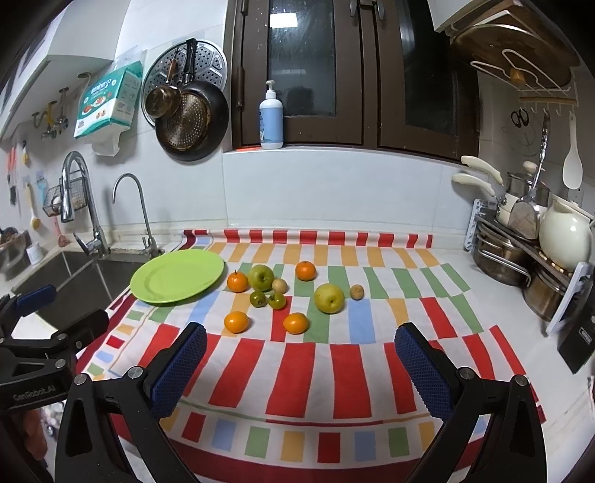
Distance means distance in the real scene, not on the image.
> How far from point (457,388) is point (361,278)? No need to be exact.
around 41 cm
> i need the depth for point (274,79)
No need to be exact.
around 50 cm
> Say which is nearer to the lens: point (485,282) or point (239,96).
point (485,282)
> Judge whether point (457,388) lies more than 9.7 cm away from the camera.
no
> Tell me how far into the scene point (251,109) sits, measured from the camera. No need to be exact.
around 53 cm
